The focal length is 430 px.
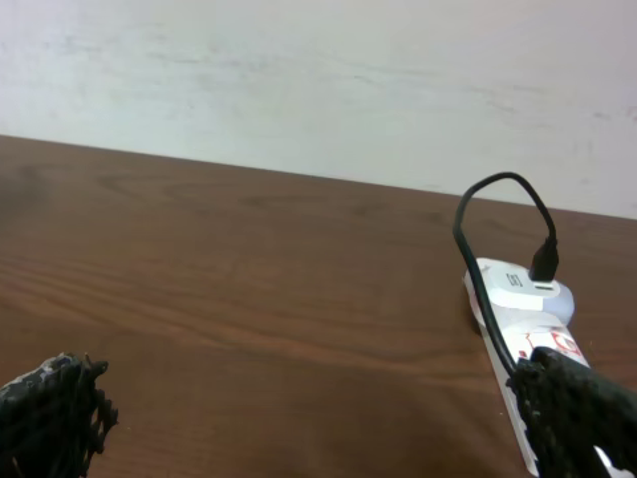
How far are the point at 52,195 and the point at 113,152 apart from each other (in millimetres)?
153

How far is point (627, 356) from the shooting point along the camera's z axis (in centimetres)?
34.8

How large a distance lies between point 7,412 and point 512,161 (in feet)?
2.010

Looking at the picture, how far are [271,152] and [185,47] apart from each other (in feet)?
0.573

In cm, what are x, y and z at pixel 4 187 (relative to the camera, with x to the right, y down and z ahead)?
(-38.9, -6.4, 51.1)

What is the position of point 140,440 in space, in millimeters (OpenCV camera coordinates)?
(-107, 120, 252)

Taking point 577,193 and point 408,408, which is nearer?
point 408,408

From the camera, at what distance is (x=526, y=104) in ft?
1.784

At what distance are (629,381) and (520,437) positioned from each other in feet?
0.389

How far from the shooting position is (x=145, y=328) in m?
0.330

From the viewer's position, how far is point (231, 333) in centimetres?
33.4

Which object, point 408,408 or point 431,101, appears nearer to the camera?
point 408,408

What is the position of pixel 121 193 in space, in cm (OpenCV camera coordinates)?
(-24.4, -5.7, 52.0)

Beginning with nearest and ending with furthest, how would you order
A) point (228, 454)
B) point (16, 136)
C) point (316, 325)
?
point (228, 454)
point (316, 325)
point (16, 136)

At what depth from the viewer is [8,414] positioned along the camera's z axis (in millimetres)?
66

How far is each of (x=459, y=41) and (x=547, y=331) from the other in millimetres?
361

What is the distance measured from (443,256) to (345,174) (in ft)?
0.706

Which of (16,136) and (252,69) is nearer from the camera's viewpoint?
(252,69)

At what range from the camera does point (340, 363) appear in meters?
0.318

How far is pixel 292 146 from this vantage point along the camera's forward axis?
1.970 feet

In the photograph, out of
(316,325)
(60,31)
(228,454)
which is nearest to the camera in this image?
(228,454)

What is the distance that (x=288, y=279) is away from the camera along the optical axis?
399mm

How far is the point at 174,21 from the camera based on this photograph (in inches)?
20.88
